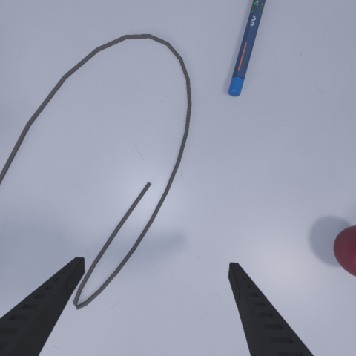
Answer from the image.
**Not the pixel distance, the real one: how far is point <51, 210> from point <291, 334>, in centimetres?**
17.6 centimetres

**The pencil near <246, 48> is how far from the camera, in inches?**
8.2 inches

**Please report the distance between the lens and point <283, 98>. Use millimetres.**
217 millimetres

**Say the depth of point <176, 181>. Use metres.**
0.202 metres

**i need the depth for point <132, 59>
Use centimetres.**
21.1 centimetres

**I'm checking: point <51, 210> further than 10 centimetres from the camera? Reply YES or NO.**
YES

